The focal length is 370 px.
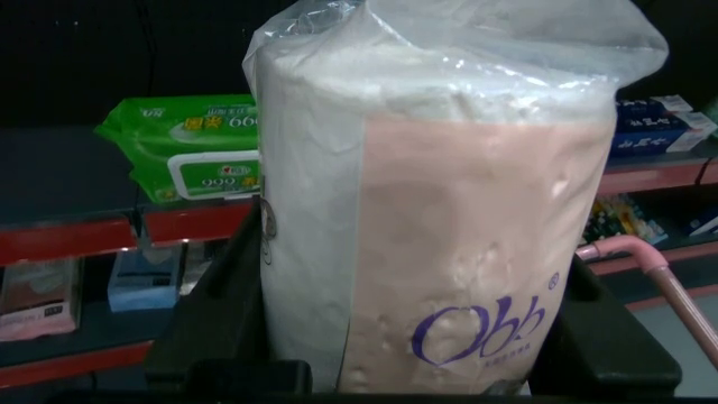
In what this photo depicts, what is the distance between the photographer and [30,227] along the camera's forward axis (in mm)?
364

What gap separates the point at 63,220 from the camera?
1.217ft

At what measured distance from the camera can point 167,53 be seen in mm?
532

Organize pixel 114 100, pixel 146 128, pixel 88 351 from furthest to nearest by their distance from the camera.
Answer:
pixel 88 351
pixel 114 100
pixel 146 128

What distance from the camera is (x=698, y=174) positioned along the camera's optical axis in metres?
0.614

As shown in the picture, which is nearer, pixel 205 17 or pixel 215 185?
pixel 215 185

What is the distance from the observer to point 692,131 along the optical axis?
1.893ft

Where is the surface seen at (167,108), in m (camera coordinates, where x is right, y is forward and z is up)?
(-0.175, 0.336, 0.088)

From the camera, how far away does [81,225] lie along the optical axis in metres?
0.377

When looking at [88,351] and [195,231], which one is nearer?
[195,231]

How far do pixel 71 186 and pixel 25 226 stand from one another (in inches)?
2.14

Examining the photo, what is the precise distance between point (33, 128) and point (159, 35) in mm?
203

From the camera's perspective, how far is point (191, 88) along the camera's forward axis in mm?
508

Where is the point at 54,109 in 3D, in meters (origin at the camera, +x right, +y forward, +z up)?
(-0.371, 0.447, 0.116)

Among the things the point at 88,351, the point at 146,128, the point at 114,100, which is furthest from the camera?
the point at 88,351

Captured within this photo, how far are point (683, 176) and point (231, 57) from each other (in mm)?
751

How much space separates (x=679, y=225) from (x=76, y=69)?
4.642 ft

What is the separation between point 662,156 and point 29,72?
36.32 inches

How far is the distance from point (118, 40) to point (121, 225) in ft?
0.975

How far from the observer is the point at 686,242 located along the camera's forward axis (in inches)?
39.70

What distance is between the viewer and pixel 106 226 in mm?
382

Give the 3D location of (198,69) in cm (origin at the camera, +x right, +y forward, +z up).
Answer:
(-23.1, 52.9, 19.5)
